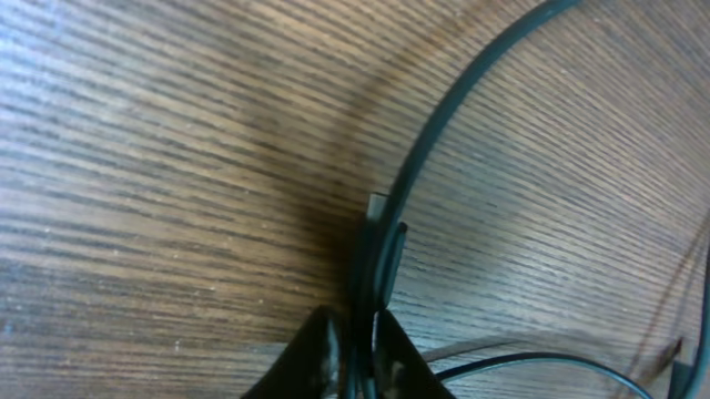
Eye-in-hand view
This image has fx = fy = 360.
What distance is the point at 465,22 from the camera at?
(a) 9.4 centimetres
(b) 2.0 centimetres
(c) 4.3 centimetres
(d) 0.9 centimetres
a
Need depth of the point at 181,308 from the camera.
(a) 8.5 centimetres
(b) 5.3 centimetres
a
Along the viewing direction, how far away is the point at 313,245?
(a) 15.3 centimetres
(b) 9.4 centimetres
b
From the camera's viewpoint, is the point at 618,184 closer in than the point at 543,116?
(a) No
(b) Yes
a
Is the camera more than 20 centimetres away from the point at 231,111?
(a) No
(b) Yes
a
